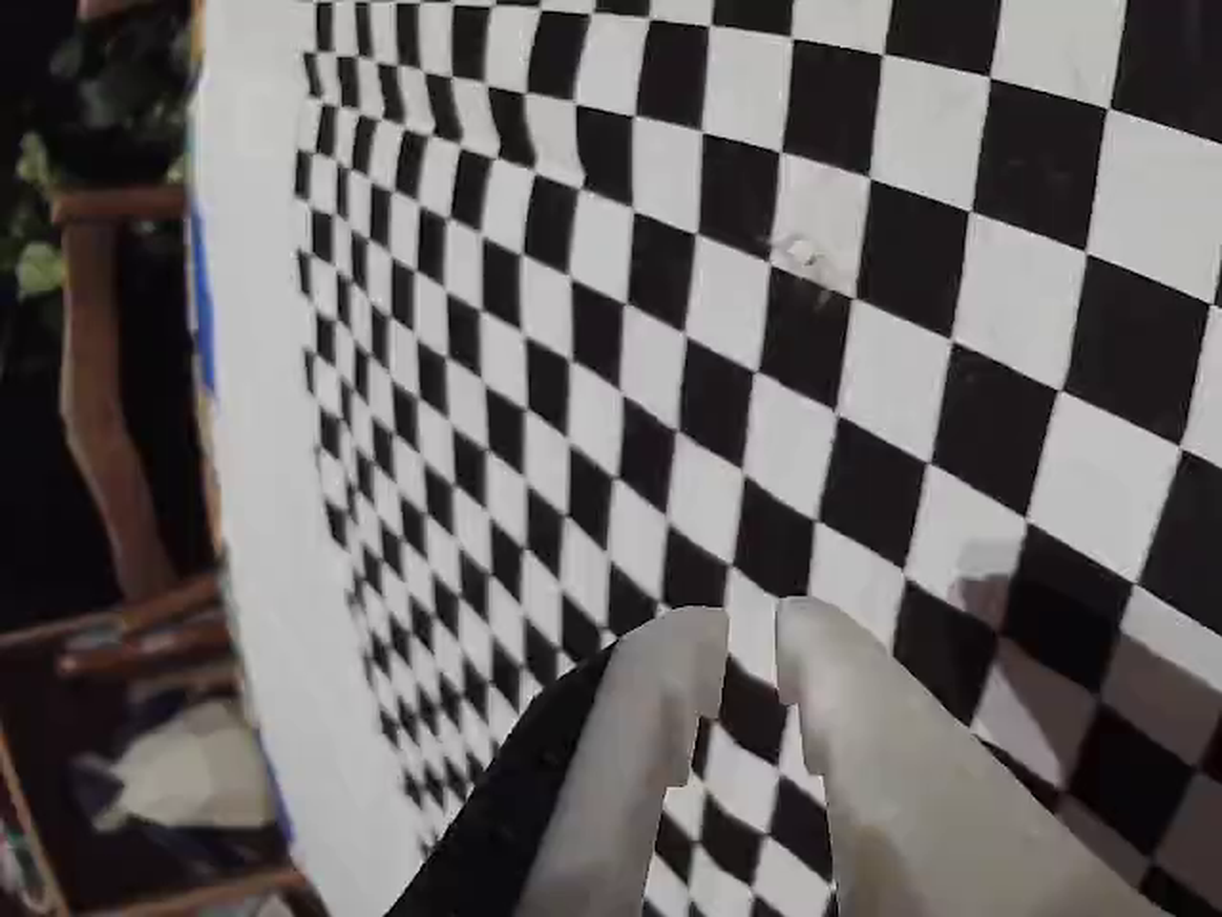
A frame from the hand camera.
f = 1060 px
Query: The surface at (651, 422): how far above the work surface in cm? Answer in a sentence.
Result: Its height is 0.0 centimetres.
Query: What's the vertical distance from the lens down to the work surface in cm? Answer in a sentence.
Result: It's 12.4 centimetres up.
